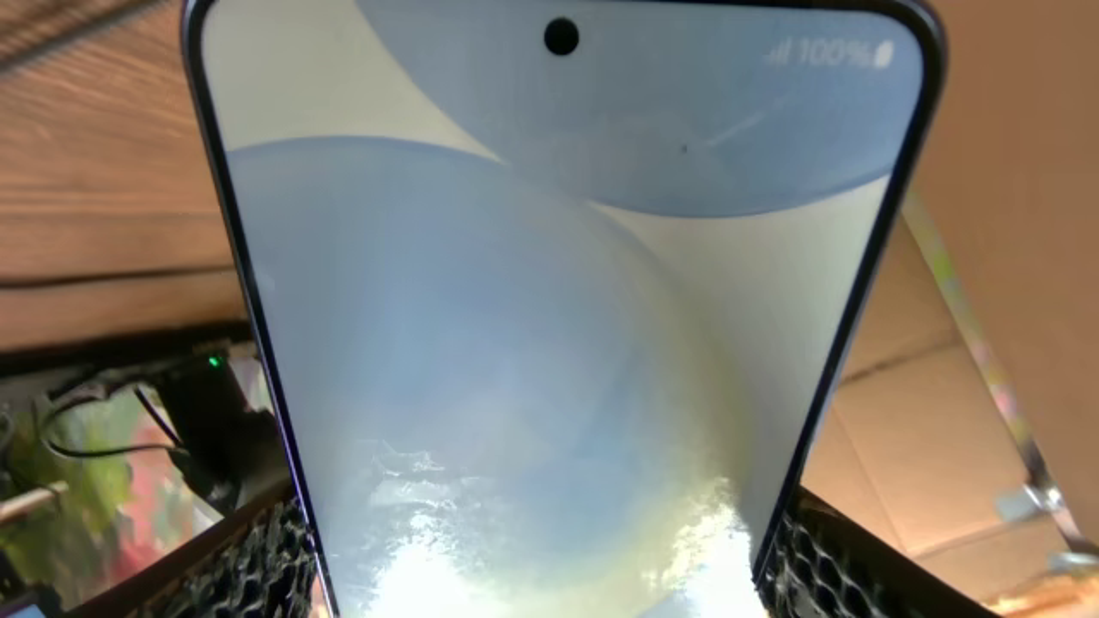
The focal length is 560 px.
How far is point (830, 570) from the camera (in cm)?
7.3
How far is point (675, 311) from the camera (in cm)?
7.0
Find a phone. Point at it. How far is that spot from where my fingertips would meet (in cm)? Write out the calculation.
Where the fingertips would meet: at (545, 507), depth ≈ 9.5 cm
Phone: at (562, 191), depth ≈ 6.3 cm
Ahead = object depth - fingertip depth = 6.3 - 9.5 = -3.2 cm
Right of the fingertips ≈ 0.2 cm
Down from the fingertips ≈ -4.7 cm
Total distance = √(ahead² + right² + down²) = √((-3.2)² + 0.2² + (-4.7)²) = 5.7 cm
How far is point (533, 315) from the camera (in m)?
0.070
